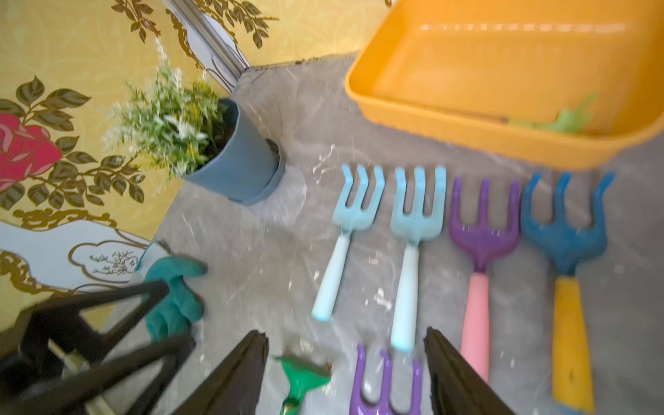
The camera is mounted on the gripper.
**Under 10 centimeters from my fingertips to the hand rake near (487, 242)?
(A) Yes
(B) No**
B

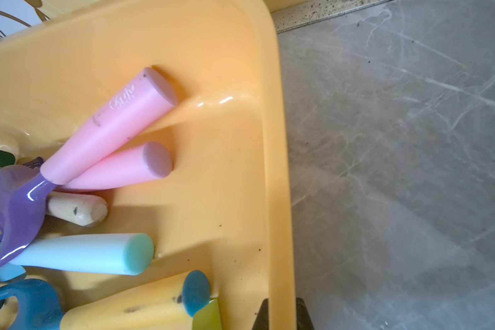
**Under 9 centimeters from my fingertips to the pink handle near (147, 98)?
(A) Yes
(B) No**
B

